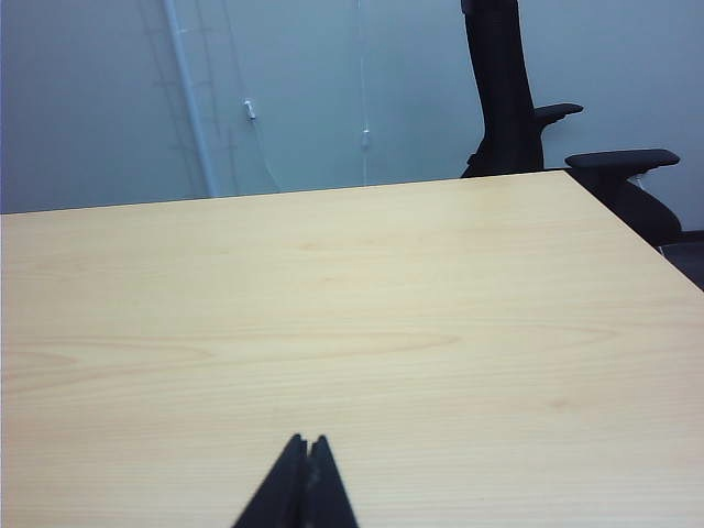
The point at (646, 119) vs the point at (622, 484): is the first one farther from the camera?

yes

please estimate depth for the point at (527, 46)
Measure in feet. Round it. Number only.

6

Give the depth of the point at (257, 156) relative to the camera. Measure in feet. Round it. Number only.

7

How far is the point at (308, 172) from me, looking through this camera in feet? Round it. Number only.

7

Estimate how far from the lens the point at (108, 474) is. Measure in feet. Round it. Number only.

1

